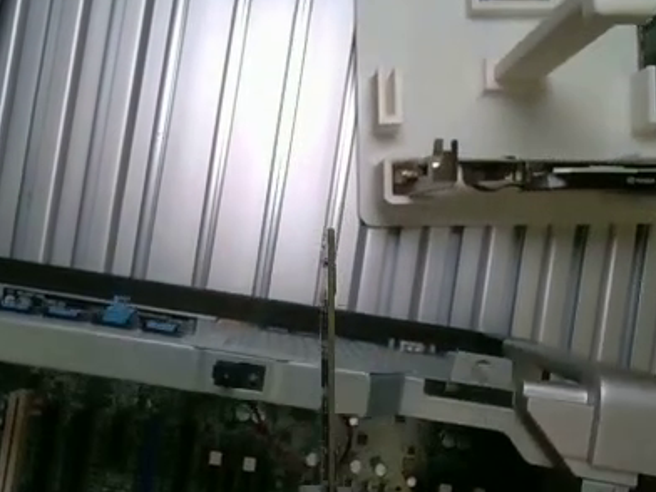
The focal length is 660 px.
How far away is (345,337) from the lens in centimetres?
40.4

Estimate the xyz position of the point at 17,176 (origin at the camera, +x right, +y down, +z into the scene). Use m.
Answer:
(-0.196, -0.044, 0.404)

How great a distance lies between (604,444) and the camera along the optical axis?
0.844 ft

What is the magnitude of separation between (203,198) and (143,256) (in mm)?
53

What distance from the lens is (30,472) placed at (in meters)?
0.380

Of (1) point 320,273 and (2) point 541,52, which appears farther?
(1) point 320,273

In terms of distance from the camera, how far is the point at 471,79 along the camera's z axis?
428mm

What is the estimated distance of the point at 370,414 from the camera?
0.832 feet

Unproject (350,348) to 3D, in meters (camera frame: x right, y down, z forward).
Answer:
(0.011, 0.054, 0.345)

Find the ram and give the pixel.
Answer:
(327, 353)

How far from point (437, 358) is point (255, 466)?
135 mm

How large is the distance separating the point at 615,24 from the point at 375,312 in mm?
211

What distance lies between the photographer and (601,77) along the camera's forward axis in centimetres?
43.5

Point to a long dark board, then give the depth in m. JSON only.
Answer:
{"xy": [588, 174], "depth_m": 0.355}

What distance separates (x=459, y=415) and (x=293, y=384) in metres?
0.072

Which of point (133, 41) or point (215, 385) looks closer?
point (215, 385)

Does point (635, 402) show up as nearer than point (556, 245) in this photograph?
Yes

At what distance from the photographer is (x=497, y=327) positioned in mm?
431

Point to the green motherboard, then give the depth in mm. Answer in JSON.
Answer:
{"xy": [99, 479], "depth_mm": 386}

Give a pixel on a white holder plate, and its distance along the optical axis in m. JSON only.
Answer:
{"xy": [437, 69], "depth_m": 0.426}

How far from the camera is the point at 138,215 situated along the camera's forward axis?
410 mm
